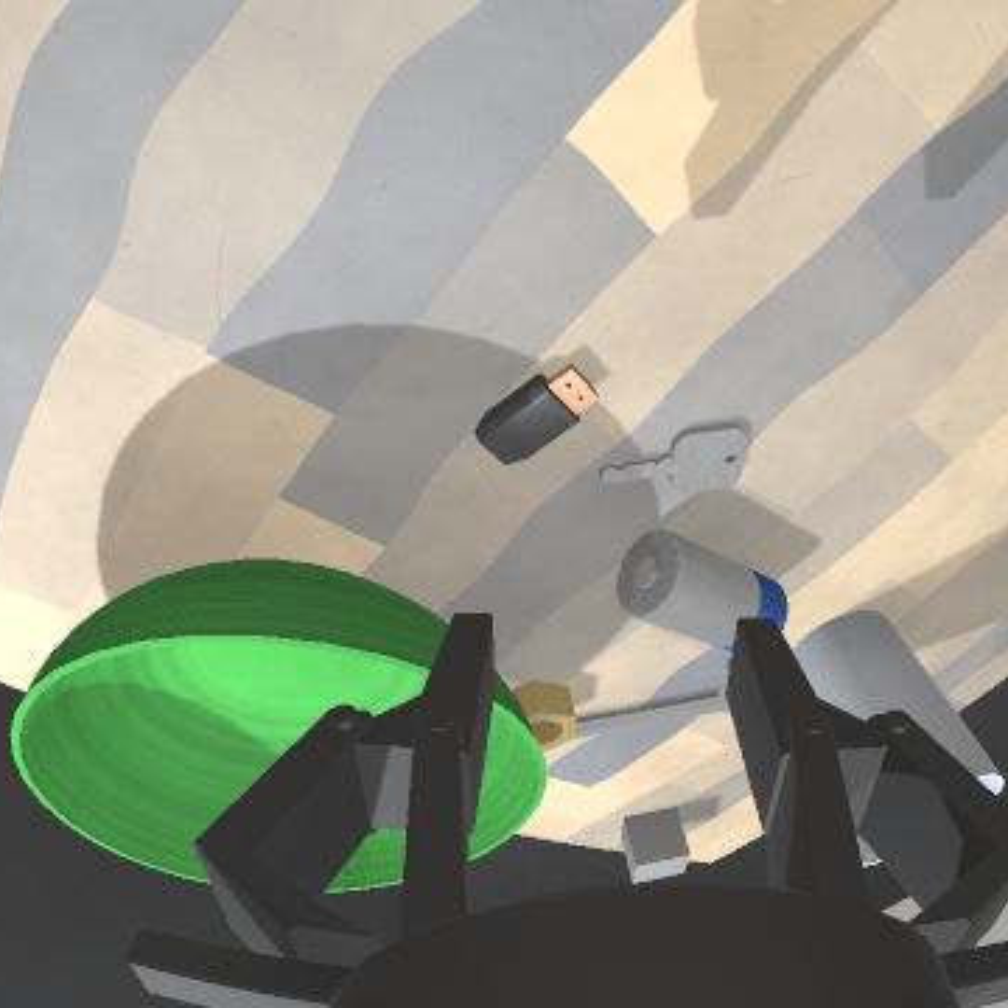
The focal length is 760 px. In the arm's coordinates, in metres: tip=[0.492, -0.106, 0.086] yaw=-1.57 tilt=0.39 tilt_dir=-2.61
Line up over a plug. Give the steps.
Plug: pixel (536, 415)
Where the gripper would land: (542, 404)
Offset right in the image ≈ -0.001 m
Offset up in the image ≈ -0.003 m
Image right, in the arm's axes = (cos(yaw), sin(yaw)) = (cos(-1.57), sin(-1.57)) = (0.001, -1.000)
Image up, in the arm's axes = (-sin(yaw), cos(yaw)) = (1.000, 0.001)
Move = offset right * image right + offset up * image up = -0.001 * (0.001, -1.000) + (-0.003) * (1.000, 0.001) = (-0.003, 0.001) m
Target = tip + move = (0.492, -0.106) + (-0.003, 0.001) = (0.489, -0.105) m
Distance to move = sqrt((-0.003)^2 + 0.001^2) = 0.003 m
Lined up to begin with (within 0.02 m)? 0.003 < 0.02, so yes
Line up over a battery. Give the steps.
Battery: pixel (693, 589)
Where the gripper would land: (542, 404)
Offset right in the image ≈ 0.049 m
Offset up in the image ≈ -0.066 m
Image right, in the arm's axes = (cos(yaw), sin(yaw)) = (cos(-1.57), sin(-1.57)) = (0.001, -1.000)
Image up, in the arm's axes = (-sin(yaw), cos(yaw)) = (1.000, 0.001)
Move = offset right * image right + offset up * image up = 0.049 * (0.001, -1.000) + (-0.066) * (1.000, 0.001) = (-0.066, -0.049) m
Target = tip + move = (0.492, -0.106) + (-0.066, -0.049) = (0.426, -0.155) m
Distance to move = sqrt((-0.066)^2 + (-0.049)^2) = 0.082 m
Lined up to begin with (within 0.02 m)? 0.082 >= 0.02, so no
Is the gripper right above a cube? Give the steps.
Cube: pixel (653, 844)
Where the gripper would land: (542, 404)
Offset right in the image ≈ 0.066 m
Offset up in the image ≈ -0.319 m
Image right, in the arm's axes = (cos(yaw), sin(yaw)) = (cos(-1.57), sin(-1.57)) = (0.001, -1.000)
Image up, in the arm's axes = (-sin(yaw), cos(yaw)) = (1.000, 0.001)
Move = offset right * image right + offset up * image up = 0.066 * (0.001, -1.000) + (-0.319) * (1.000, 0.001) = (-0.319, -0.066) m
Target = tip + move = (0.492, -0.106) + (-0.319, -0.066) = (0.173, -0.172) m
Distance to move = sqrt((-0.319)^2 + (-0.066)^2) = 0.326 m
Lined up (within 0.02 m)? 0.326 >= 0.02, so no
